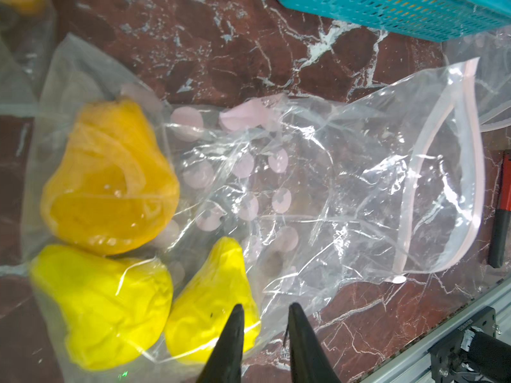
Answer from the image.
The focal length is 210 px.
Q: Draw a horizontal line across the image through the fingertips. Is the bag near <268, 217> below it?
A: No.
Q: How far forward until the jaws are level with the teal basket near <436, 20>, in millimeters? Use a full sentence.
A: The approach-axis offset between the TCP and the teal basket near <436, 20> is 241 millimeters.
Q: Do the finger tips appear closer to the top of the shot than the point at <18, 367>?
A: Yes.
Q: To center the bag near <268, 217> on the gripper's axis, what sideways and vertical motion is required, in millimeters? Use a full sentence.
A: To center the bag near <268, 217> on the tool axis, the gripper moves 2 millimeters to the right and 38 millimeters down.
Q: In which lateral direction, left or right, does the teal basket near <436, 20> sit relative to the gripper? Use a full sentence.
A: Measured against the claw, the teal basket near <436, 20> lies right.
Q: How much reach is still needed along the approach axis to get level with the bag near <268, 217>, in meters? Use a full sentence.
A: The remaining forward travel before the fingers are even with the bag near <268, 217> is 0.127 meters.
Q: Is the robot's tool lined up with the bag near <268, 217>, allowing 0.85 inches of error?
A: no
